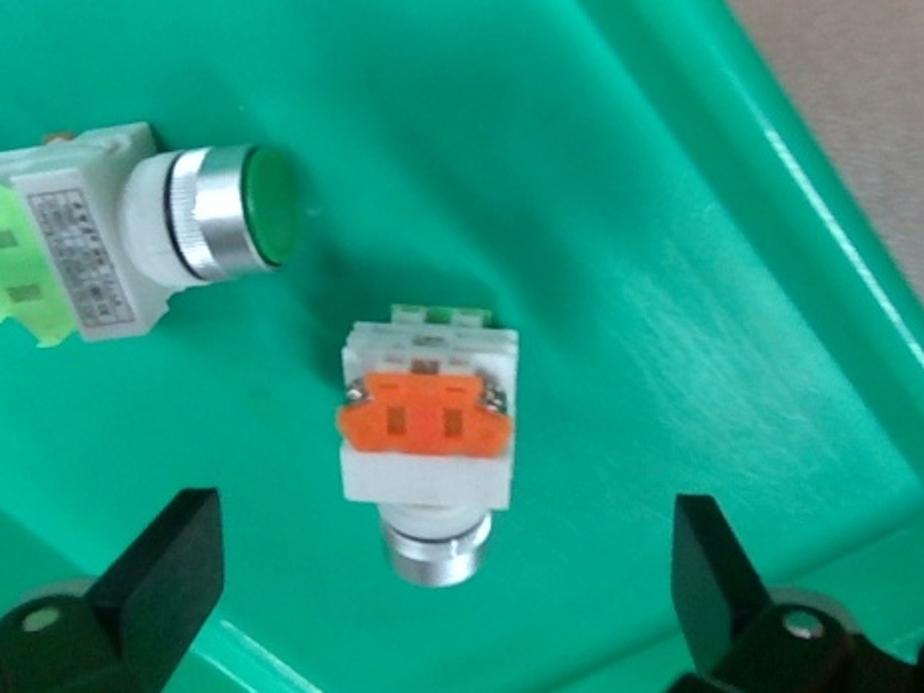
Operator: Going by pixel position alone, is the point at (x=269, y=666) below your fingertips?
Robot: yes
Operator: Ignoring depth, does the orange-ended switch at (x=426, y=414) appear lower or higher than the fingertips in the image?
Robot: higher
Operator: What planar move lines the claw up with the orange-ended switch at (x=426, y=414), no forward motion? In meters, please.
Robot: 0.004 to the left, 0.028 up
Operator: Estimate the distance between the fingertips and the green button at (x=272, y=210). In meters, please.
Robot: 0.079
